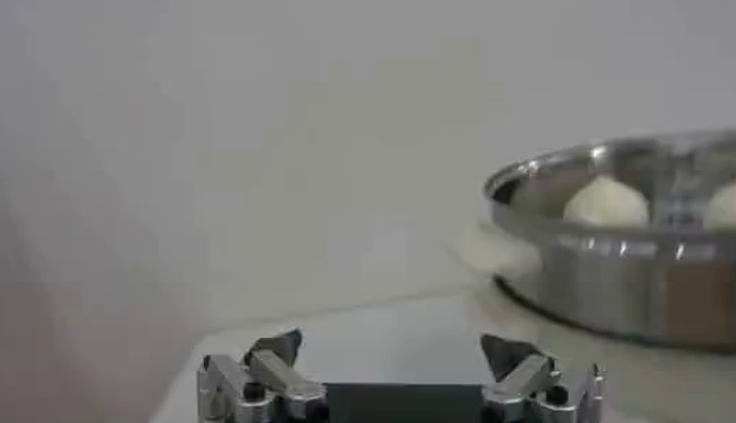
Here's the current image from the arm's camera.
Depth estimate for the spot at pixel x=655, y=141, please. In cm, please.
I'd estimate 46 centimetres.

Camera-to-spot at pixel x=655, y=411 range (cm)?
Its depth is about 28 centimetres.

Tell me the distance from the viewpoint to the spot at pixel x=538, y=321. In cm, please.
It's 32 centimetres away.

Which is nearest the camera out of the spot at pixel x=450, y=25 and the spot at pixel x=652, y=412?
That's the spot at pixel x=652, y=412.

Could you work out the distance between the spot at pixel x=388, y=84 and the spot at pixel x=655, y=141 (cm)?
They're about 32 centimetres apart.

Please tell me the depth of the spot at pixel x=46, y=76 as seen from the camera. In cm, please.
Looks like 63 centimetres.

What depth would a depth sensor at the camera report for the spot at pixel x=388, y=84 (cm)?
62 centimetres.

